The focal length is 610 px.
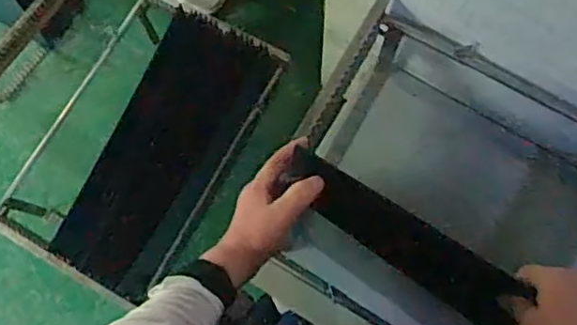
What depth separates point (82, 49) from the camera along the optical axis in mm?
1749

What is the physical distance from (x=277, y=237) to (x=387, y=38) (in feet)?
1.823

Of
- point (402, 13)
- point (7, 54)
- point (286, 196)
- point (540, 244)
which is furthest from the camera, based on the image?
point (7, 54)

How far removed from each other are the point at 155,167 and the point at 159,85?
204 mm

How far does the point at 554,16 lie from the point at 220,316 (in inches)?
20.05

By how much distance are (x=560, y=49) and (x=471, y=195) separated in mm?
418

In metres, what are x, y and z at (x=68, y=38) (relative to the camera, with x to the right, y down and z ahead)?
(-0.643, -0.362, 1.734)

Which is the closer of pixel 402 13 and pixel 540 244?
pixel 402 13

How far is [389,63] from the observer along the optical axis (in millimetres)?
1099

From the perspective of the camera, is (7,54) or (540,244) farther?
(7,54)

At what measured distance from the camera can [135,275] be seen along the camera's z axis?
1.395 metres

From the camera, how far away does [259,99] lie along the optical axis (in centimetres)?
150.2

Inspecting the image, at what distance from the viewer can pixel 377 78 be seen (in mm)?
1120

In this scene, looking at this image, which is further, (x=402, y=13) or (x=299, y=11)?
(x=299, y=11)

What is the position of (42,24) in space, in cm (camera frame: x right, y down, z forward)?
(-70.2, -39.3, 168.6)

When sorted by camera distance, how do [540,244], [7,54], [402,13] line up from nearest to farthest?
[402,13]
[540,244]
[7,54]

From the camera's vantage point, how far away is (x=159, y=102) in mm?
1495

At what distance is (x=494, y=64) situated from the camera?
89.9 centimetres

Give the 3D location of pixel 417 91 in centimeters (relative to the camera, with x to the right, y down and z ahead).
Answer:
(23.2, -13.1, 110.6)

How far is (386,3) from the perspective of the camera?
3.020 feet

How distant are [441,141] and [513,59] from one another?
0.938ft

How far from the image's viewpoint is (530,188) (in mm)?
1098

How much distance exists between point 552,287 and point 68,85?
1.482 m
